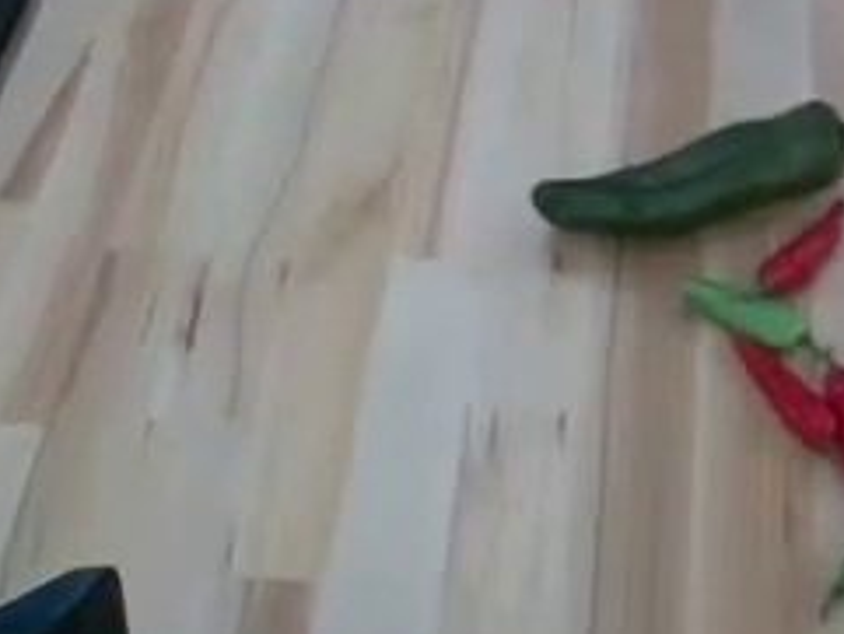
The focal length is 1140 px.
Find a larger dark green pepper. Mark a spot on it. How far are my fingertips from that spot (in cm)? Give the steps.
Where the fingertips would meet: pixel (526, 627), depth ≈ 11.0 cm
Larger dark green pepper: pixel (698, 173), depth ≈ 45.6 cm
Forward = object depth - fingertip depth = 45.6 - 11.0 = 34.6 cm
Right of the fingertips ≈ 10.1 cm
Down from the fingertips ≈ -12.2 cm
Total distance = √(forward² + right² + down²) = √(34.6² + 10.1² + (-12.2)²) = 38.1 cm
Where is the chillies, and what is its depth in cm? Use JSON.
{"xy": [782, 390], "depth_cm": 42.5}
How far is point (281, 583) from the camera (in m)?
0.43
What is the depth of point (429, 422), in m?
0.45
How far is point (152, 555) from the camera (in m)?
0.44
